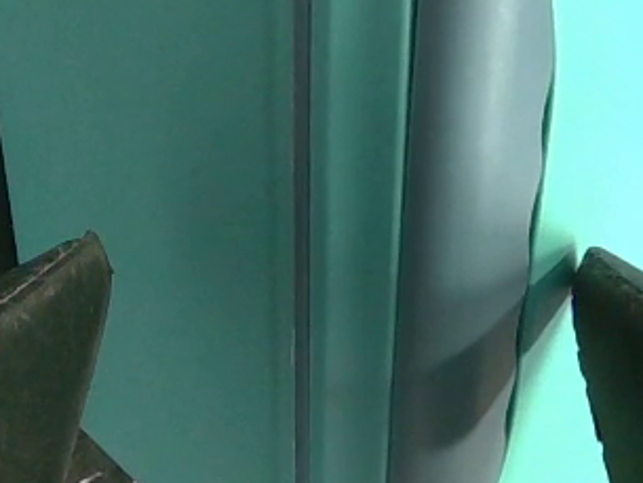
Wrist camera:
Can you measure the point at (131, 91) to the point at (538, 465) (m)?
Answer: About 0.105 m
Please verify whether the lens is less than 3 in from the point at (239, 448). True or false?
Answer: False
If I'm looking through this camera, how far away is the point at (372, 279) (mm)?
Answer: About 123 mm
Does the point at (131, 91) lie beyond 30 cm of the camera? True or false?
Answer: False
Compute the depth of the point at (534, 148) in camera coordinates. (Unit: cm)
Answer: About 12.1 cm
